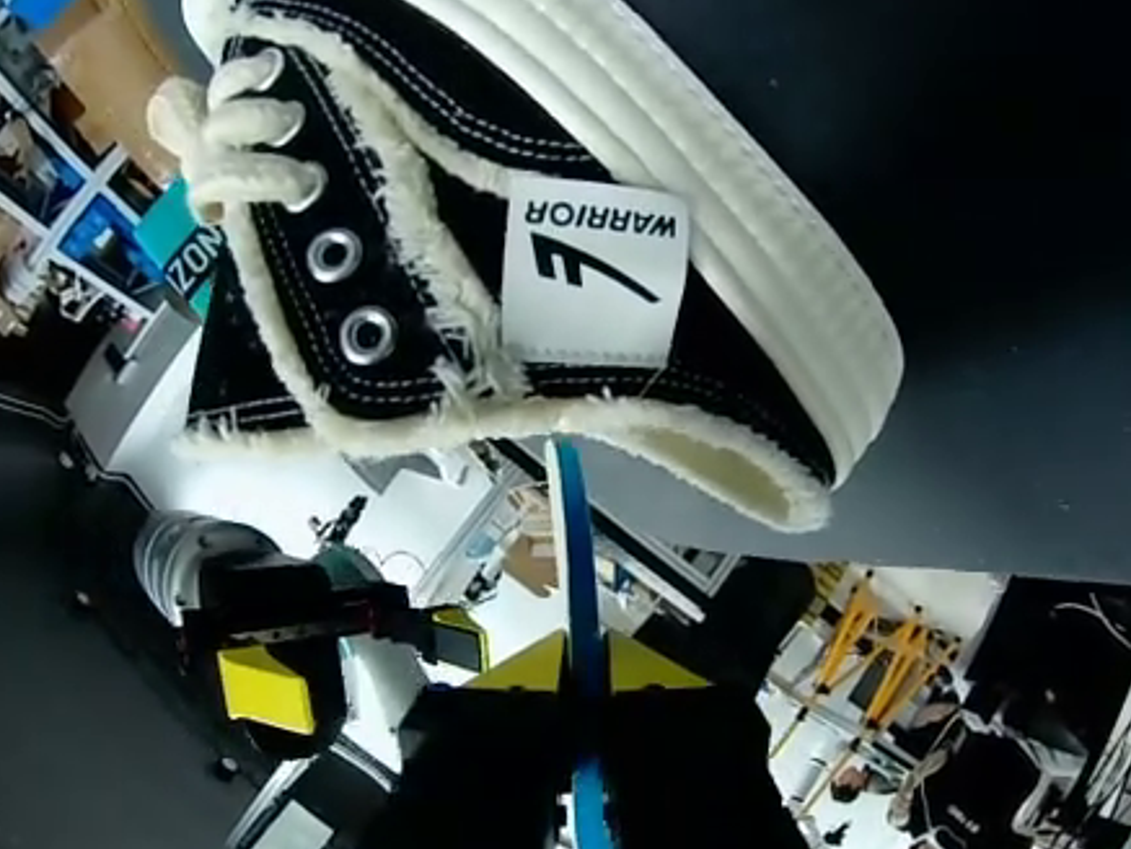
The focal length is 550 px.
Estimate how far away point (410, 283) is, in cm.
9.7
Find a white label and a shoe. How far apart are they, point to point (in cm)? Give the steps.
White label: at (596, 249), depth ~ 9.8 cm
Shoe: at (417, 55), depth ~ 8.8 cm
Difference across the image ~ 5.5 cm
Depth difference = 9.8 - 8.8 = 1.0 cm
Total distance = sqrt(difference across the image**2 + depth difference**2) = sqrt(5.5**2 + 1.0**2) = 5.6 cm
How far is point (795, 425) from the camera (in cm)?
11.8
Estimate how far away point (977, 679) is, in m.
0.881
